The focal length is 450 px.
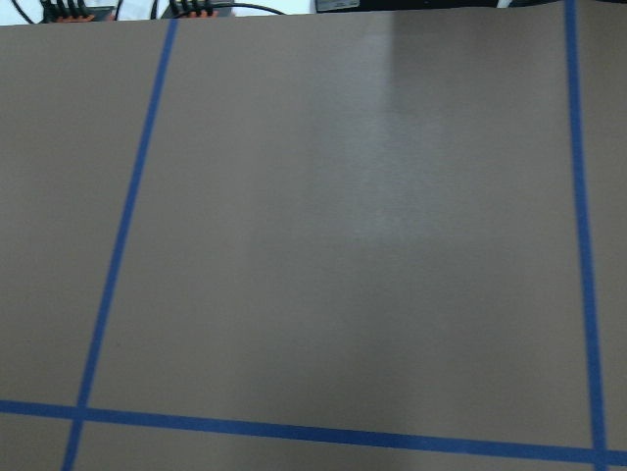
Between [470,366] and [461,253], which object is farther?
[461,253]

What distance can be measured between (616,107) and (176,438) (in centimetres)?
45.6

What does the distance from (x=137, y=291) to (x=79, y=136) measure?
0.552ft

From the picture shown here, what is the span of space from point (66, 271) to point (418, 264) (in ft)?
1.00

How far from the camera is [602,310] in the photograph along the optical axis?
34.5cm

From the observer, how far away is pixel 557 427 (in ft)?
1.07

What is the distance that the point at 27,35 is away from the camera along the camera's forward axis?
47.6cm

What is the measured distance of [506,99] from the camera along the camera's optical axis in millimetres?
400

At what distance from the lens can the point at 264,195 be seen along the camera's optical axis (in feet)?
1.30

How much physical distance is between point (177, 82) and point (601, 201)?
1.287 feet

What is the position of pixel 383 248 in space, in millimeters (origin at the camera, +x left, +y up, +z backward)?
(-58, -12, -375)

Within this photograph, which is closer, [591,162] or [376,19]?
[591,162]

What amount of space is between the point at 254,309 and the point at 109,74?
282 millimetres

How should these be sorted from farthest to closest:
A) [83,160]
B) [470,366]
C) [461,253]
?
[83,160] > [461,253] > [470,366]

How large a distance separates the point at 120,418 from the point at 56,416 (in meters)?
0.06

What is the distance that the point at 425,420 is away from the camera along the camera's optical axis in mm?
336

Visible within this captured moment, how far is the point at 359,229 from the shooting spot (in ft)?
1.25

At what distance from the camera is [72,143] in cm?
43.3

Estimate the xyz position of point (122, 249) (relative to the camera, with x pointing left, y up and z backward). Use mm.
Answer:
(168, -14, -397)

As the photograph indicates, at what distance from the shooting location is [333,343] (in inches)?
14.08

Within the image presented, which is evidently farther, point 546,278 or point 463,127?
point 463,127

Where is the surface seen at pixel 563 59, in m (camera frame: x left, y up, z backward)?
(-0.225, 0.157, -0.406)

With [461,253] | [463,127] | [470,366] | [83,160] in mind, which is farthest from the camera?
[83,160]
